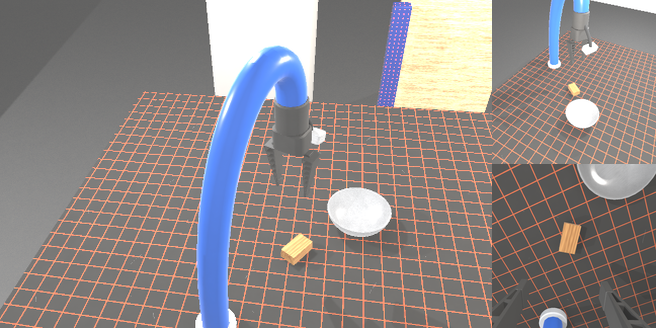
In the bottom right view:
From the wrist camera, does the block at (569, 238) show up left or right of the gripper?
Right.
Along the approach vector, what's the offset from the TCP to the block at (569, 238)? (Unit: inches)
7.4 inches.
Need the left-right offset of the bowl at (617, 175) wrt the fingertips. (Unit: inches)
4.7 inches to the right.
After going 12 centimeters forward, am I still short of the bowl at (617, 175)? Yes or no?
Yes.
